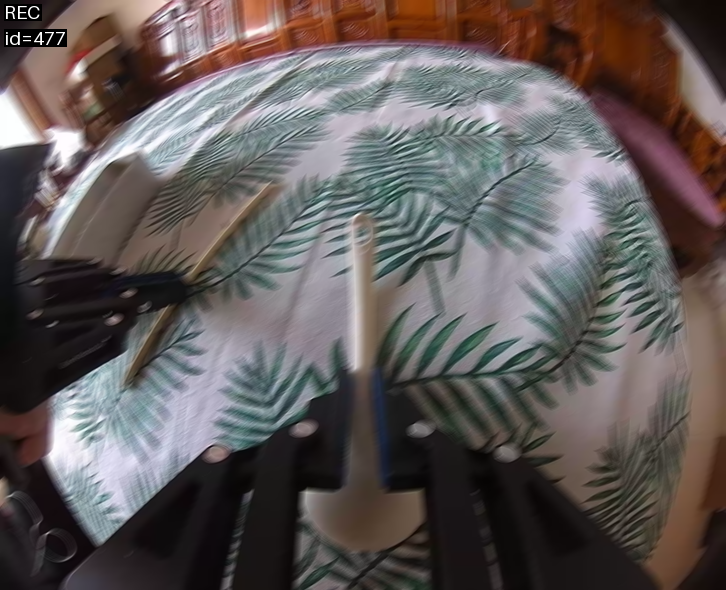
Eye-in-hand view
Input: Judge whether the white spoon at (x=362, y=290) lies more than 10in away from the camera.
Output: no
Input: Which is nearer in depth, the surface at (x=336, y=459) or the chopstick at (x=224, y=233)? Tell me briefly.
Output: Should be the surface at (x=336, y=459).
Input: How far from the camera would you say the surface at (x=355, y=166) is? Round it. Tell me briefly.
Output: 8in or so.
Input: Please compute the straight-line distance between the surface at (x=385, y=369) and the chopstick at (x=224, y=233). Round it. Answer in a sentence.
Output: My estimate is 6in.
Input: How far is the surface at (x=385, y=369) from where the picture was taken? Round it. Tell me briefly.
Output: Looks like 5in.
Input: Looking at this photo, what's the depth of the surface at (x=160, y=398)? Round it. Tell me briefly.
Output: Close to 5in.
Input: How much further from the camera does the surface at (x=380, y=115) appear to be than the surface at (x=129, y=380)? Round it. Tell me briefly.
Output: by 3in
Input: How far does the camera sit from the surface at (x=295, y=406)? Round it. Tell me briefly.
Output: About 5in.
